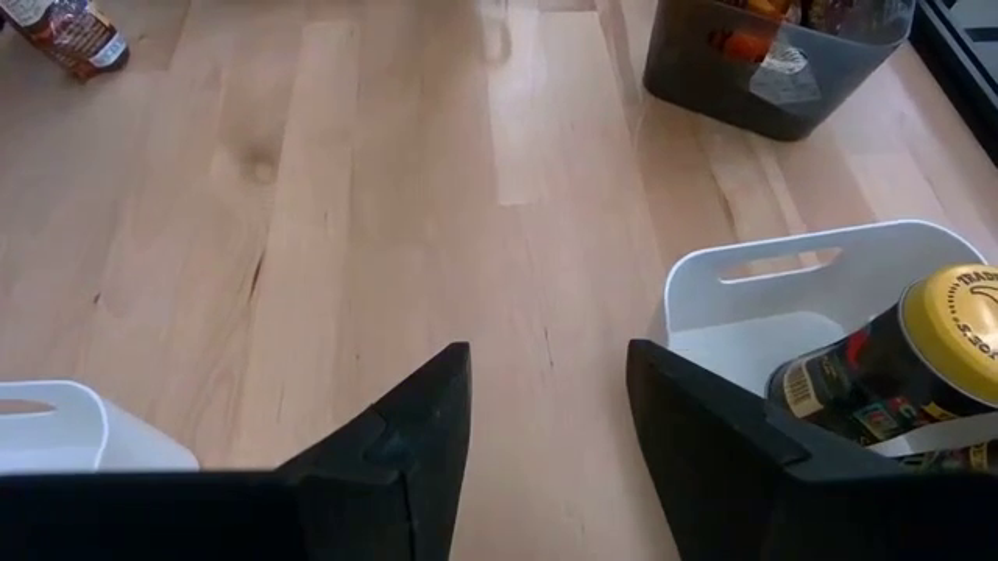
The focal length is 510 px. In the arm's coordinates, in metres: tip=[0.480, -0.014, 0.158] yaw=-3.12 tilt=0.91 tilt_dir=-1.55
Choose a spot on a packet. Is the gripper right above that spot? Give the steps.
Packet: pixel (64, 25)
Going straight down, the gripper lands at: (521, 487)
Error right in the picture ≈ -0.312 m
Error up in the picture ≈ 0.290 m
Picture right, in the arm's axes = (cos(yaw), sin(yaw)) = (cos(-3.12), sin(-3.12)) = (-1.000, -0.022)
Picture up, in the arm's axes = (-sin(yaw), cos(yaw)) = (0.022, -1.000)
Move = error right × picture right + error up × picture up = -0.312 × (-1.000, -0.022) + 0.290 × (0.022, -1.000) = (0.318, -0.283) m
Goal = tip + move = (0.480, -0.014) + (0.318, -0.283) = (0.798, -0.297) m
Distance to move = √(0.318² + (-0.283)²) = 0.426 m
Lined up (within 0.02 m)? 0.426 ≥ 0.02, so no
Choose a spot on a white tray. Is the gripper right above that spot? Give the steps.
White tray: pixel (743, 321)
Going straight down, the gripper lands at: (521, 487)
Error right in the picture ≈ 0.123 m
Error up in the picture ≈ 0.083 m
Picture right, in the arm's axes = (cos(yaw), sin(yaw)) = (cos(-3.12), sin(-3.12)) = (-1.000, -0.022)
Picture up, in the arm's axes = (-sin(yaw), cos(yaw)) = (0.022, -1.000)
Move = error right × picture right + error up × picture up = 0.123 × (-1.000, -0.022) + 0.083 × (0.022, -1.000) = (-0.121, -0.086) m
Goal = tip + move = (0.480, -0.014) + (-0.121, -0.086) = (0.359, -0.100) m
Distance to move = √((-0.121)² + (-0.086)²) = 0.148 m
Lined up (within 0.02 m)? 0.148 ≥ 0.02, so no
